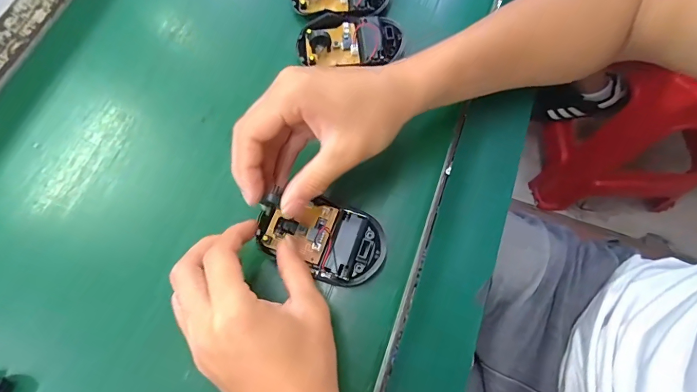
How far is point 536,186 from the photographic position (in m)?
1.075

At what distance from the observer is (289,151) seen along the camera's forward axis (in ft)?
0.929

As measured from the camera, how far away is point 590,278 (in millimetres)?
419

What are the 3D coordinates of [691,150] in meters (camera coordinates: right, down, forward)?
(0.953, -0.128, 1.042)

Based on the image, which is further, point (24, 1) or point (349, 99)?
point (24, 1)

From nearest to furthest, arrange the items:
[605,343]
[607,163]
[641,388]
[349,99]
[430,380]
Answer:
1. [349,99]
2. [430,380]
3. [641,388]
4. [605,343]
5. [607,163]

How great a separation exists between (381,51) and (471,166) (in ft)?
0.423

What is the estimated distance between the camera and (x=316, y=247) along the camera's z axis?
27.7 cm

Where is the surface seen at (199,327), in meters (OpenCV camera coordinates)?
(-0.082, 0.072, 0.210)

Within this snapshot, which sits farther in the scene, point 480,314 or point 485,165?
point 485,165

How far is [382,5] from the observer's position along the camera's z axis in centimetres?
36.1

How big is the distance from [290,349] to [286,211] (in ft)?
0.294

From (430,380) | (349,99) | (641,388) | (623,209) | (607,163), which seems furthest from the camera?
(623,209)

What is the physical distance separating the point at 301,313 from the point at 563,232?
0.408 metres

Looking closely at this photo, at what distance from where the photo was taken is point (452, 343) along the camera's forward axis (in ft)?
0.899

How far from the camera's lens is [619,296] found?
0.377 meters

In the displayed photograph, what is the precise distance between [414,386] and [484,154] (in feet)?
0.620

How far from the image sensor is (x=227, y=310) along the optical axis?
0.656ft

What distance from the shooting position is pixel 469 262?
28.6 cm

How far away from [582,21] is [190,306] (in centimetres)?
35.8

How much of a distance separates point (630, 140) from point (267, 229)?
3.213 ft

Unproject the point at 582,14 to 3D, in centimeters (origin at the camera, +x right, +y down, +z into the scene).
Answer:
(19.0, -14.7, 30.3)
